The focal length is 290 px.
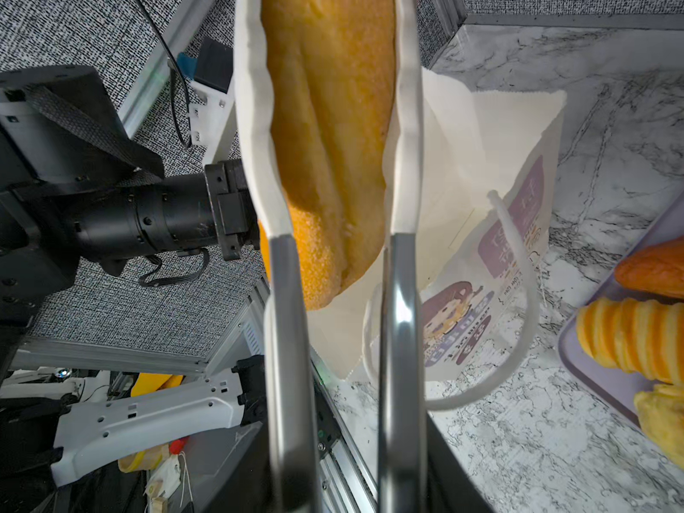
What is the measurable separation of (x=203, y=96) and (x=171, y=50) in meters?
0.325

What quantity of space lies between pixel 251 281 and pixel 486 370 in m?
0.571

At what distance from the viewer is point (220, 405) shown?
408 mm

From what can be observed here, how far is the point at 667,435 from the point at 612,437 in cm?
5.9

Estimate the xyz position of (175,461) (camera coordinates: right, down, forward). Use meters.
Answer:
(-0.392, 0.456, 0.707)

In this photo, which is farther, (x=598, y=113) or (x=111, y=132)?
(x=598, y=113)

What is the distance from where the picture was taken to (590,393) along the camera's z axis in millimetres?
309

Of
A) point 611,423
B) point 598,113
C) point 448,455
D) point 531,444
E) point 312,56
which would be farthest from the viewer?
point 598,113

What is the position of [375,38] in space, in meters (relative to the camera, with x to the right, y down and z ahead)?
(0.011, -0.064, 0.088)

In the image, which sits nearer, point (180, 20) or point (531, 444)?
point (531, 444)

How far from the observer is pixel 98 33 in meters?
0.407

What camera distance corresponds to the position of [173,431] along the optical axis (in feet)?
1.269

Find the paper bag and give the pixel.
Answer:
(484, 178)

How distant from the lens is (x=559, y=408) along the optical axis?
0.321 metres

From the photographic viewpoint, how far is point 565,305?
345 millimetres

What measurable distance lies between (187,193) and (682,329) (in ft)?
1.344

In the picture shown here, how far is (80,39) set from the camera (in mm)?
401

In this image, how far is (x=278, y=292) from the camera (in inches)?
2.66
